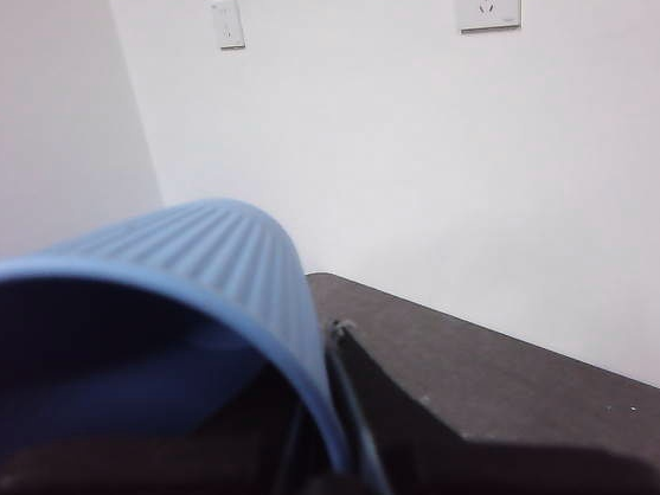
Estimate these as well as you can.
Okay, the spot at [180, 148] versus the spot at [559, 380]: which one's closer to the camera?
The spot at [559, 380].
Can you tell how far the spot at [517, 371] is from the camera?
0.772 m.
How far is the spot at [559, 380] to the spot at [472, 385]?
0.118 m.
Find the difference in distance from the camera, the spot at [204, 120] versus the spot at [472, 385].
0.434 m.
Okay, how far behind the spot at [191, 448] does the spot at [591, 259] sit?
0.655 m.
